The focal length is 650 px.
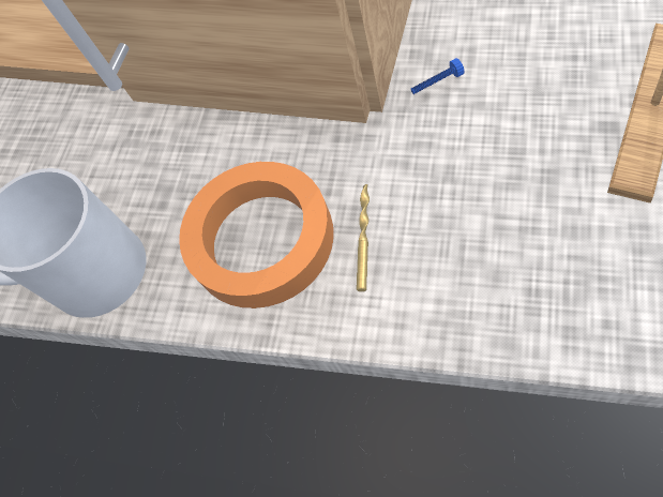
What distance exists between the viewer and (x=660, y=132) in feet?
1.487

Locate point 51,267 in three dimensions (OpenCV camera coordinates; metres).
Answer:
(-0.178, 0.012, 0.426)

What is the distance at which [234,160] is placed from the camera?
1.754 feet

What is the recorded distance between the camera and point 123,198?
0.539 metres

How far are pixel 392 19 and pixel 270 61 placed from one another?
0.362ft

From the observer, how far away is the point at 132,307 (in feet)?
1.612

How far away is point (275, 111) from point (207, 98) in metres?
0.059

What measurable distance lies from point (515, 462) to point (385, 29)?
29.42 inches

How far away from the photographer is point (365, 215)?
48.1 cm

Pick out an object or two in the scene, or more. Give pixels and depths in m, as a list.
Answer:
- bolt (453, 70): 0.520 m
- mug (41, 230): 0.498 m

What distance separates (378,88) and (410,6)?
118 mm

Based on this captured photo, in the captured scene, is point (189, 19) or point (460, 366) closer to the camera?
point (460, 366)

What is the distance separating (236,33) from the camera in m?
0.465

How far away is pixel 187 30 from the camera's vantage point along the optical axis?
476 mm

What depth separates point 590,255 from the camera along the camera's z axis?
435 millimetres

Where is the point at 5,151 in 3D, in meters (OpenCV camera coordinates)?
(-0.286, -0.085, 0.589)
